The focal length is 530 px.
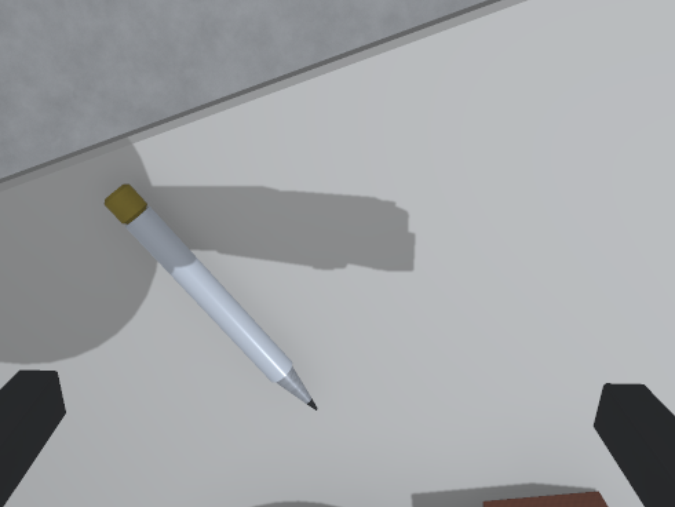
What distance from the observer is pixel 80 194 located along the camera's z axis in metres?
0.141

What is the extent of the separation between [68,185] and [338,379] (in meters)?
0.097

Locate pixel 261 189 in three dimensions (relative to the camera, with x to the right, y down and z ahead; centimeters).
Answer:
(-2.1, -1.7, 14.2)

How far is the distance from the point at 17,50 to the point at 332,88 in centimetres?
91.4

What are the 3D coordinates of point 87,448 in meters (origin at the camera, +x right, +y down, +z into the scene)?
(-0.082, 0.064, 0.175)

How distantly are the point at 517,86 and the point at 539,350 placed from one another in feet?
0.259

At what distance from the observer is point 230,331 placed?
14.9 centimetres

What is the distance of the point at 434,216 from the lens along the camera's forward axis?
14.7cm

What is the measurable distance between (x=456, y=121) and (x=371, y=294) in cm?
5.4

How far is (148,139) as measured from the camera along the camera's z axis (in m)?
0.136

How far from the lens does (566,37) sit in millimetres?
130

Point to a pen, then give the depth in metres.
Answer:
[204, 288], 0.144 metres

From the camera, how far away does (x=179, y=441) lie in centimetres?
17.4

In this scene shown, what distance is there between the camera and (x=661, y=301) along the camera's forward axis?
0.159 metres

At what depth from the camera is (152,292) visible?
6.03 inches
